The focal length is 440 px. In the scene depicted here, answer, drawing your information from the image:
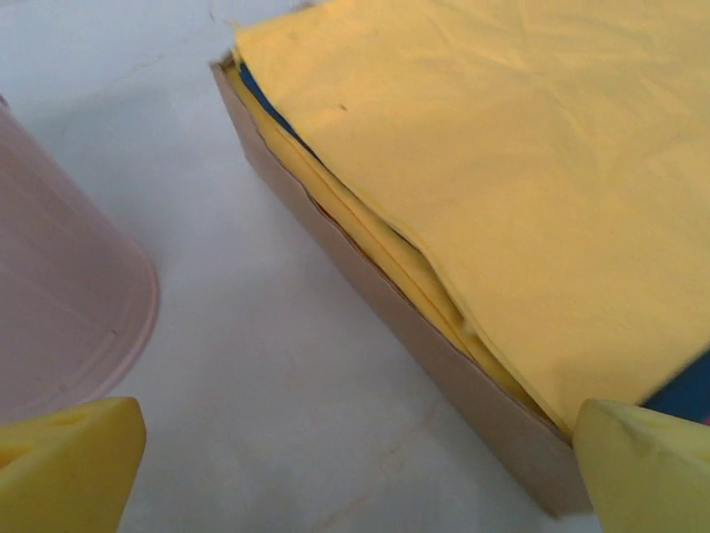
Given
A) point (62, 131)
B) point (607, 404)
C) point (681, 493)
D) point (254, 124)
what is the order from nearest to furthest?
point (681, 493) → point (607, 404) → point (254, 124) → point (62, 131)

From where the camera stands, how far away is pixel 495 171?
13.6 cm

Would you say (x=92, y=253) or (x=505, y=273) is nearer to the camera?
(x=505, y=273)

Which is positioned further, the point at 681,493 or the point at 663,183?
the point at 663,183

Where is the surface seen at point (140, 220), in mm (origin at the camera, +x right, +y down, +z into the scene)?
(-104, -23, 213)

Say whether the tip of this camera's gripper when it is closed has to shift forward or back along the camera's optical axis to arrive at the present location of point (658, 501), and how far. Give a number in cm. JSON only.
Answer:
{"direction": "back", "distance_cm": 2.4}

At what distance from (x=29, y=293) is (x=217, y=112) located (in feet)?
0.508

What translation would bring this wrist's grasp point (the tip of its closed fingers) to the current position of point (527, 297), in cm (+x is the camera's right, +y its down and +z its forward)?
(4.4, -2.6, 1.9)

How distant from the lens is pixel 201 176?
22.4 centimetres

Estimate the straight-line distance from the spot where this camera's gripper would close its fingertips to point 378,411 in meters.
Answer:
0.067

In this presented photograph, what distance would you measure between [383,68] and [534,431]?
14.0cm

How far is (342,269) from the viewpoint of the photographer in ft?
0.601

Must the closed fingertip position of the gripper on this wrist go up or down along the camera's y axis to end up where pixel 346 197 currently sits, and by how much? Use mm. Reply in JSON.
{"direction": "up", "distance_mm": 56}

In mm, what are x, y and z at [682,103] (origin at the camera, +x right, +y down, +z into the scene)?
(111, -55, 145)

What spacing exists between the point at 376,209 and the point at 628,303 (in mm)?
72

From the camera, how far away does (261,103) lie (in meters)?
0.177

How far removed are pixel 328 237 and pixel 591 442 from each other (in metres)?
0.109

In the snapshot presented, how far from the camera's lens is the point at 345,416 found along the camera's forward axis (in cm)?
15.8

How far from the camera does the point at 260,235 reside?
20.2 cm

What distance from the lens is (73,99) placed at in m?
0.266

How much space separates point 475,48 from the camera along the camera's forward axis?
173 mm

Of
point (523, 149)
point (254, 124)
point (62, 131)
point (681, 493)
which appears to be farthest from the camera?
point (62, 131)

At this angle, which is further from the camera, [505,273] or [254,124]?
[254,124]

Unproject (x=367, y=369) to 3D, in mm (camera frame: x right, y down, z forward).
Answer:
(6, 39, 166)

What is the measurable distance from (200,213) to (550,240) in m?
0.159

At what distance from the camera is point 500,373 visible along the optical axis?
0.109m

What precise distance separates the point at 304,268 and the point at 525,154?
0.326 feet
